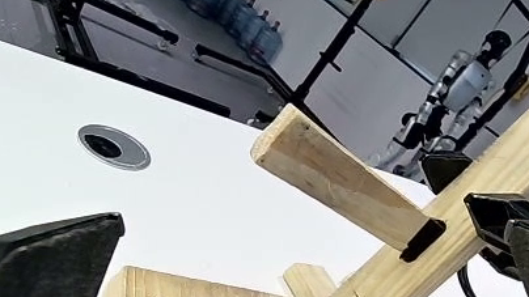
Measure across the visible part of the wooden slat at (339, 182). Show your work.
Actual size ≈ 2.7 cm
Edge pixels: (322, 203), (358, 160)
Size in pixels = √((358 - 322)² + (203 - 160)²) = 56 px
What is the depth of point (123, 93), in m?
0.413
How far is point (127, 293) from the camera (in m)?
0.204
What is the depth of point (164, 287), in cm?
22.1
